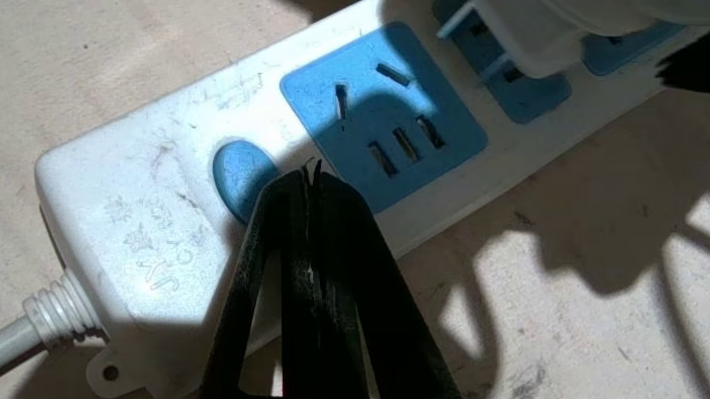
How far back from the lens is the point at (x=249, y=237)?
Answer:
I'd estimate 11.5 cm.
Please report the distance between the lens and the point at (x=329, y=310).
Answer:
About 9.5 cm from the camera.
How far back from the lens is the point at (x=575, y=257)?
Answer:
About 18.4 cm from the camera.
